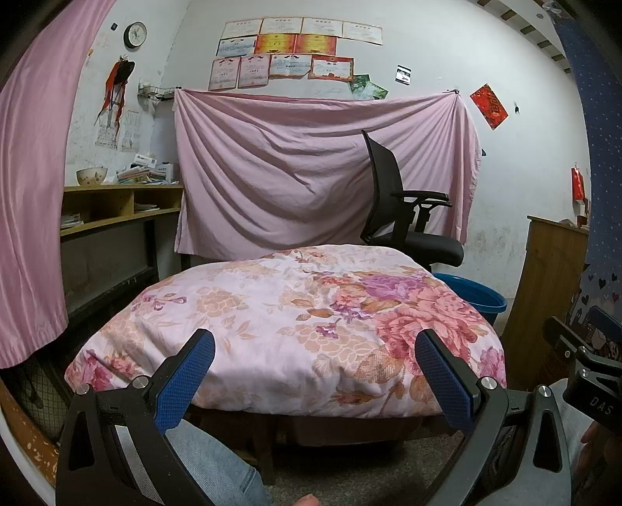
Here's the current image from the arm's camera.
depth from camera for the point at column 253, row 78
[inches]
44.8 in
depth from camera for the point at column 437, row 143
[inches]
49.2 in
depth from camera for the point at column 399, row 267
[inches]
20.5 in
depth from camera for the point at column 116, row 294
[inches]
38.9 in
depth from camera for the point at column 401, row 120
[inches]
47.9 in
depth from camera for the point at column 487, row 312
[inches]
16.6 in
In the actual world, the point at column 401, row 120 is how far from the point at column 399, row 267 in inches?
46.6 in
